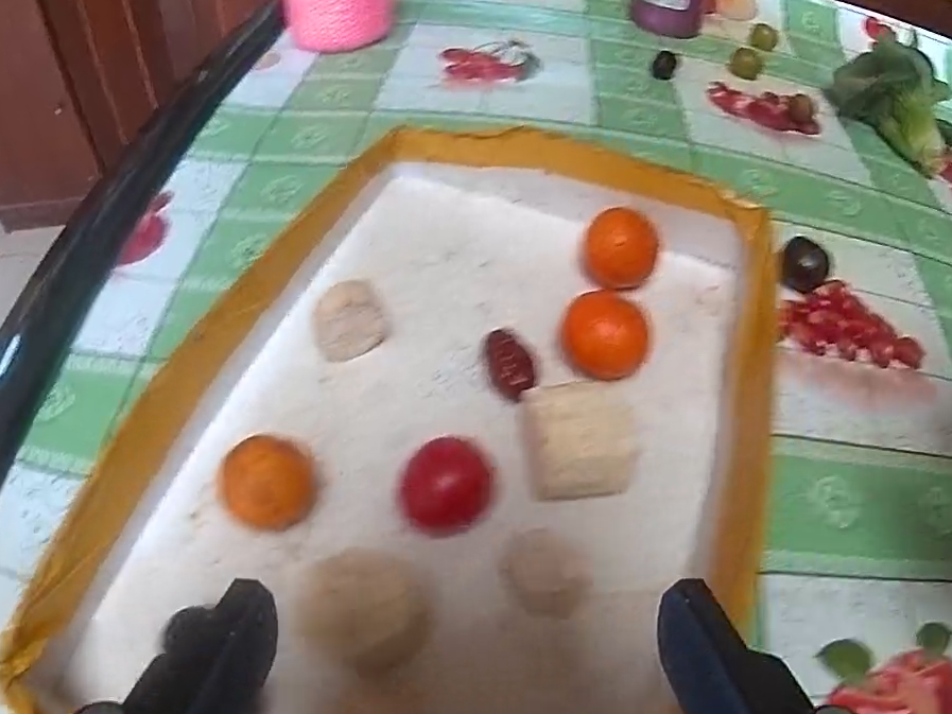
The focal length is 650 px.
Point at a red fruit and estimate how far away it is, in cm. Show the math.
Position in the image: (448, 479)
Endpoints: (411, 521), (480, 452)
Apparent size = sqrt((480 - 411)^2 + (521 - 452)^2) = 98 px
Actual size ≈ 3.1 cm
Distance from the camera = focal length * actual size / apparent size = 650 * 3.1 / 98 = 20.6 cm
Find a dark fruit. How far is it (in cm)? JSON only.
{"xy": [807, 262], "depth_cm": 27.2}
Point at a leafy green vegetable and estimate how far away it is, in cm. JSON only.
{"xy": [889, 90], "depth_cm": 36.0}
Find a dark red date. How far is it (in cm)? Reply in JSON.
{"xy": [513, 372], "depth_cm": 24.0}
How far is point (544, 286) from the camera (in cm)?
27.8
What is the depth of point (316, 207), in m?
0.258
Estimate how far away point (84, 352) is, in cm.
25.8
